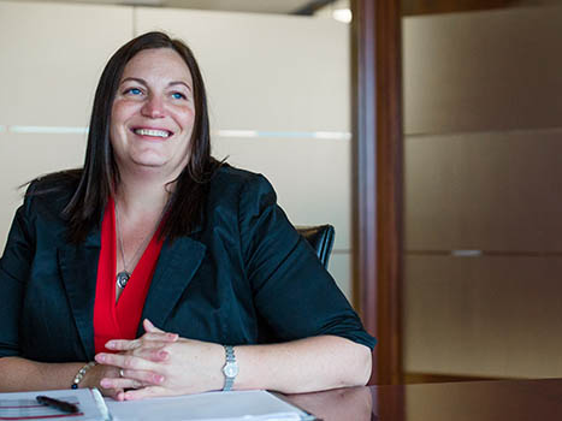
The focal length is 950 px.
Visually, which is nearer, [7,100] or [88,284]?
[88,284]

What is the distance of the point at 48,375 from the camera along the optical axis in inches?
67.7

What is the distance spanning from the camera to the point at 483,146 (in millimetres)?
4290

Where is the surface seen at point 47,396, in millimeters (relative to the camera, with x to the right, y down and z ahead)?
(-326, 260, 1348)

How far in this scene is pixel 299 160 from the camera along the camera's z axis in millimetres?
4366

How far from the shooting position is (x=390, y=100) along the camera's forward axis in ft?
14.4

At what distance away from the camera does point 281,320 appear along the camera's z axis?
182cm

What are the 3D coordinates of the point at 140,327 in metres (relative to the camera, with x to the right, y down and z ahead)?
(-0.27, 0.22, 1.81)

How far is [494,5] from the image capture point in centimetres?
426

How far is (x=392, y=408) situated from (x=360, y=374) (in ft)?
1.12

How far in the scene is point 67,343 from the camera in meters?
1.85

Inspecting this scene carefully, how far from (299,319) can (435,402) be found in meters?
0.44

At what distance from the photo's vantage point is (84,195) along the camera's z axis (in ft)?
6.58

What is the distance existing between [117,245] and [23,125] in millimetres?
2378

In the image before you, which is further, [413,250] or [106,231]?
[413,250]

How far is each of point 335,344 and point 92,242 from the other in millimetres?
546

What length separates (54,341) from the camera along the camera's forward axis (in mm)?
1862

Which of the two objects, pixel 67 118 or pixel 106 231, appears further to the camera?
pixel 67 118

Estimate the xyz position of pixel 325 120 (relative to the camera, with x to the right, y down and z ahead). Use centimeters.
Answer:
(21, -41, 438)

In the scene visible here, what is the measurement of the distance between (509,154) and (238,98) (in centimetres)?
125

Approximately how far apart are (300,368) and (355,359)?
139 millimetres
